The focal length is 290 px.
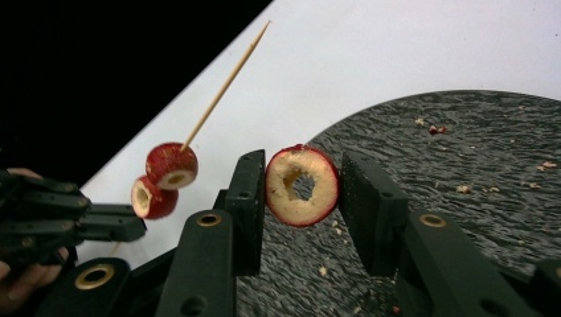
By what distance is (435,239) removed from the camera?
2.42 inches

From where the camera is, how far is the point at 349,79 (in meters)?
0.271

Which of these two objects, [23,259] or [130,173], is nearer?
[23,259]

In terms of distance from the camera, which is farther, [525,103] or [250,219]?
[525,103]

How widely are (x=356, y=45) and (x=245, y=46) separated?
20.5 cm

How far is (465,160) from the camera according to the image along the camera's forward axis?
0.520ft

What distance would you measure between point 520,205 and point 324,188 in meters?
0.104

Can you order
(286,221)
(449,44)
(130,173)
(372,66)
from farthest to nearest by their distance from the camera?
(130,173), (372,66), (449,44), (286,221)

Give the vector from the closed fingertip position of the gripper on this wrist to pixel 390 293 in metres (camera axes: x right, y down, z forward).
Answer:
(0.046, 0.061, 0.030)

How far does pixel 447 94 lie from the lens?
0.178 meters

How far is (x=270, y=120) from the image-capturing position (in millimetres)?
296

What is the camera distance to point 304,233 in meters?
0.183

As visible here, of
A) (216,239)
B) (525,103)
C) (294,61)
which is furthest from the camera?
(294,61)

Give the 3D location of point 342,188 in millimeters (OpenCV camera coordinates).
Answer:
(24, 12, 110)

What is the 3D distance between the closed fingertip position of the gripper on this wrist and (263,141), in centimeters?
17.1

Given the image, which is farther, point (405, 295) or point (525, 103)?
point (525, 103)

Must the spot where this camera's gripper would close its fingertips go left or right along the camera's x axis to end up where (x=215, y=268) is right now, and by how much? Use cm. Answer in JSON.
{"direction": "left", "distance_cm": 2.1}

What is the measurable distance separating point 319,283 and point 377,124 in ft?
0.359

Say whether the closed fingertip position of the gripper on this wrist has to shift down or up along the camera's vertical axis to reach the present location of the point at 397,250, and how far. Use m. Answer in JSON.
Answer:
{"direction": "down", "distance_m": 0.017}

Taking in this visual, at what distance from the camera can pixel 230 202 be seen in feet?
0.246

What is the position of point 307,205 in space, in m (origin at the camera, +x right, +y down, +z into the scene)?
(0.010, 0.017, 0.103)

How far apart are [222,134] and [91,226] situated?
0.524 feet

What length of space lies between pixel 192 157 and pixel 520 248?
17.6 cm

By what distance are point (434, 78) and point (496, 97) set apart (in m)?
0.065

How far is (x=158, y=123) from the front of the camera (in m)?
0.438

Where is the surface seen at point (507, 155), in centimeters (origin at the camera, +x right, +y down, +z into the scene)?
(11.8, -0.2, 14.8)

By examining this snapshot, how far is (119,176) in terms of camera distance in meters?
0.393
